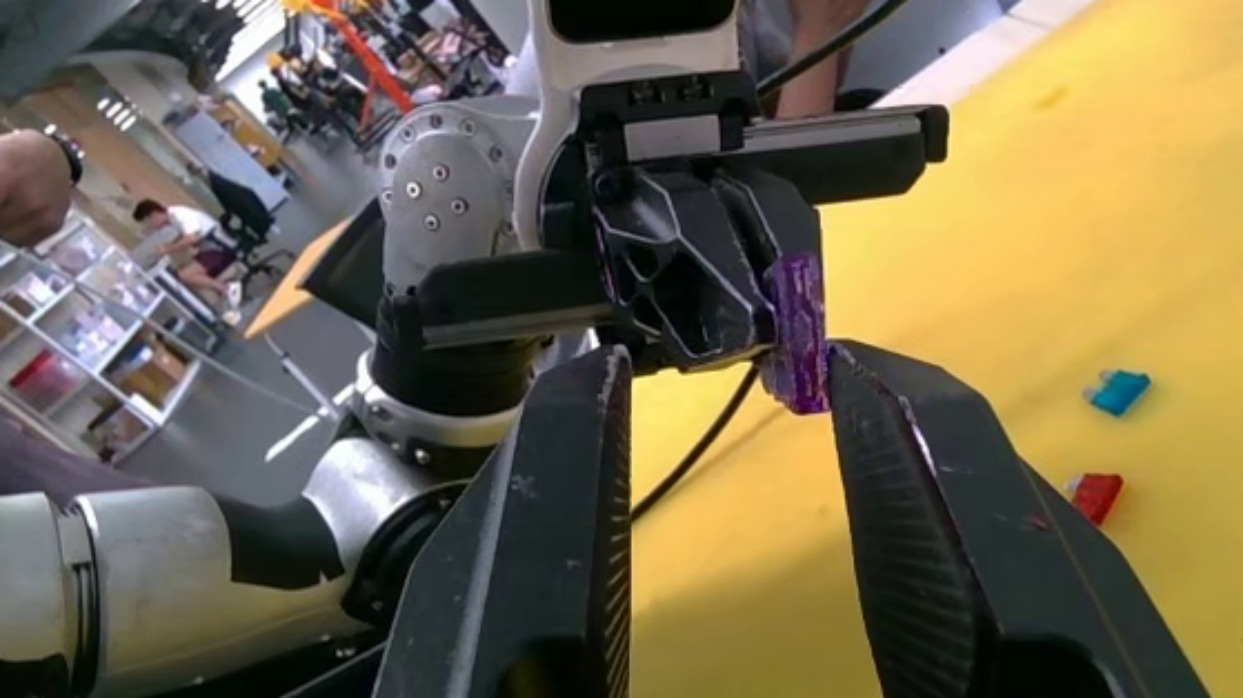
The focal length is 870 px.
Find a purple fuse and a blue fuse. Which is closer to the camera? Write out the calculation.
Purple fuse: pixel (794, 367), depth: about 10.1 cm
Blue fuse: pixel (1121, 387), depth: about 31.5 cm
Comparison: 10.1 < 31.5
Closer to the camera: purple fuse
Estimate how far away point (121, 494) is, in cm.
29.0
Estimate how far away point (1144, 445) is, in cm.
29.8
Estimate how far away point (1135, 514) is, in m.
0.280
